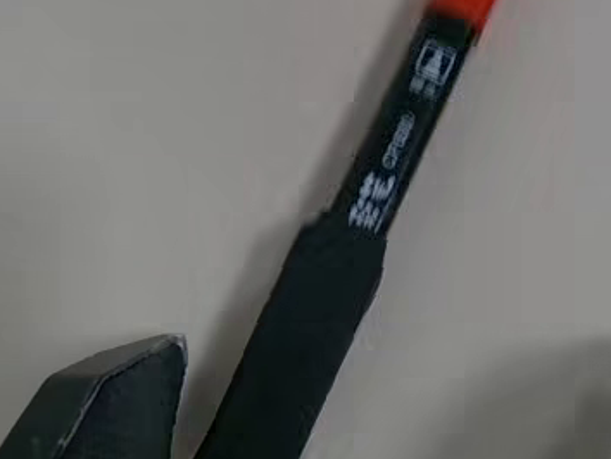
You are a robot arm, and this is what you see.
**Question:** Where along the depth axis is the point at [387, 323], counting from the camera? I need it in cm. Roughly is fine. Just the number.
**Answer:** 10

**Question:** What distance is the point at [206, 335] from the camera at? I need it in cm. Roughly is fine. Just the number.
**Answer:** 10

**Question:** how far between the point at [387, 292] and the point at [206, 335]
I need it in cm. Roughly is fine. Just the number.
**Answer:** 3

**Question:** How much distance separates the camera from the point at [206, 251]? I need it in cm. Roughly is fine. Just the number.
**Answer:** 11

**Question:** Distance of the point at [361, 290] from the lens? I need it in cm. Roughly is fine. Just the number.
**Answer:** 10

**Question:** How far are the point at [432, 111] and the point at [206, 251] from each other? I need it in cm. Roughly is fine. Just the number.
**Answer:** 4

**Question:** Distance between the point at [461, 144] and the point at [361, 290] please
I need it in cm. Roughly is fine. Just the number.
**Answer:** 3

